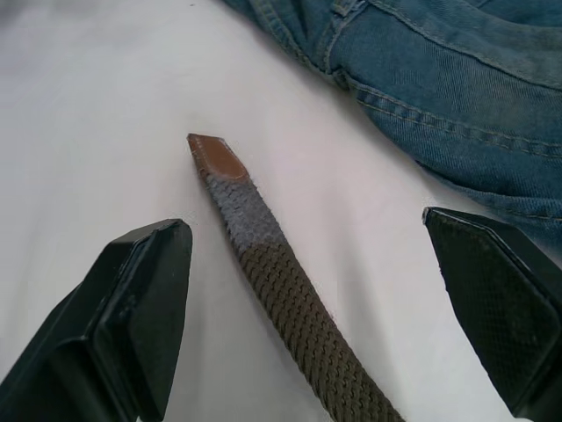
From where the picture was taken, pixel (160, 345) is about seventy millimetres away.
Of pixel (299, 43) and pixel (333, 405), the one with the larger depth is pixel (299, 43).
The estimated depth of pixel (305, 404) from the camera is one hundred thirty-one millimetres.
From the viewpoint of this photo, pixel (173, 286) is eighty millimetres away.
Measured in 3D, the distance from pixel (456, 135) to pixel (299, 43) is one hundred twenty-one millimetres.
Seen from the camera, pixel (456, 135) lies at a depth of one hundred eighty-six millimetres.
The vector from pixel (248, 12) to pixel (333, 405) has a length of two hundred sixty-seven millimetres.
